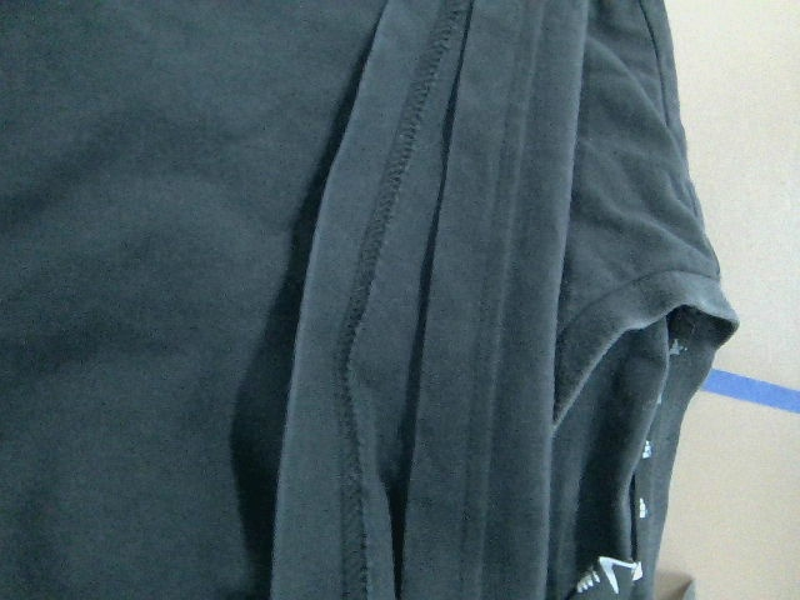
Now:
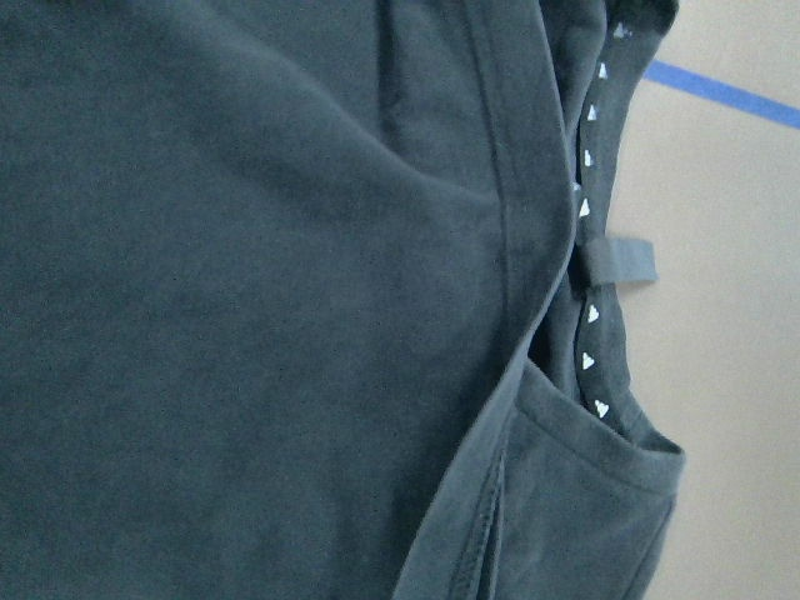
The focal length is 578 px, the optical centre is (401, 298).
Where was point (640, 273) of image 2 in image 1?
out of view
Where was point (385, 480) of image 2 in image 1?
out of view
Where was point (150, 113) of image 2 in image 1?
[175, 544]
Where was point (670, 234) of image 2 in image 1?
[715, 559]
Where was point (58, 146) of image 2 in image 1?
out of view
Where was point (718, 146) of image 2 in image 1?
[761, 451]
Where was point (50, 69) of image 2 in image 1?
[57, 508]
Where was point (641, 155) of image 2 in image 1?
[690, 475]
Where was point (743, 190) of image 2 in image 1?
[783, 495]
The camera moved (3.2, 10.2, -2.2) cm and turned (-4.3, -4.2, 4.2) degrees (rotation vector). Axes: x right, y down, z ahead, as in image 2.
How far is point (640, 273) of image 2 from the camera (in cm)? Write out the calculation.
Same point in image 1: out of view, so can't triangulate
Depth by eye ≈ 22.1 cm
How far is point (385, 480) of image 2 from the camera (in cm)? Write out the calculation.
Same point in image 1: out of view, so can't triangulate
Depth by eye ≈ 18.1 cm
